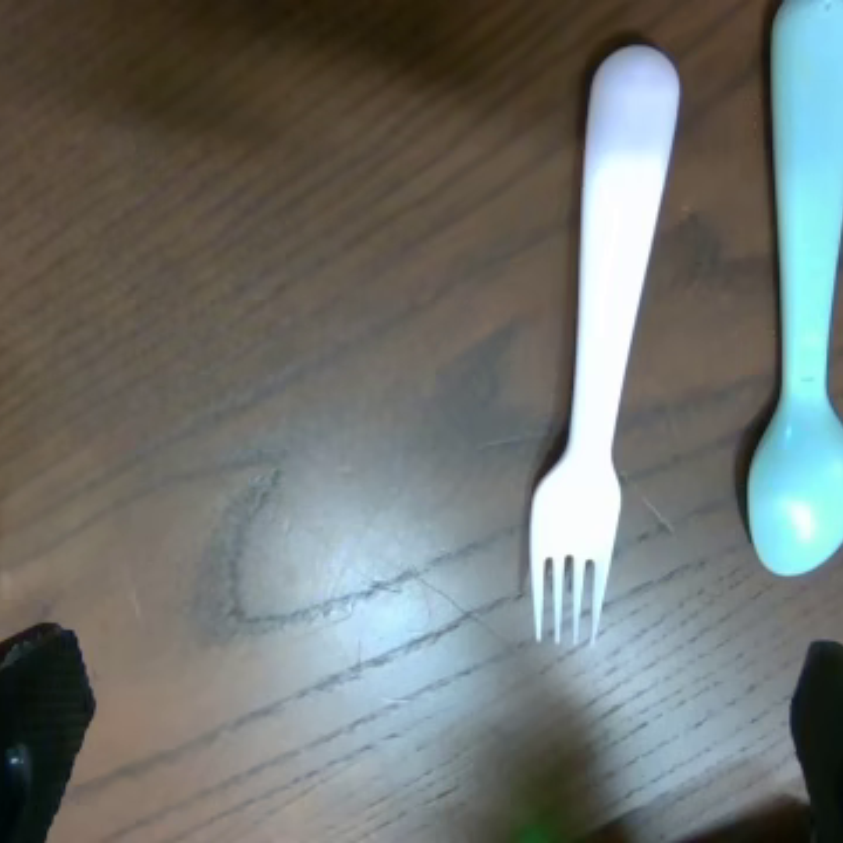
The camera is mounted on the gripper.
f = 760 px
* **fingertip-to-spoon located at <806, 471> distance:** 0.16 m.
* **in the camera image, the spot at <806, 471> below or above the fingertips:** Above.
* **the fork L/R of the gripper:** Right.
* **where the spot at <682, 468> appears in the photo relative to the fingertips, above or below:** Above.
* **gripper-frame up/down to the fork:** Up: 0.07 m.
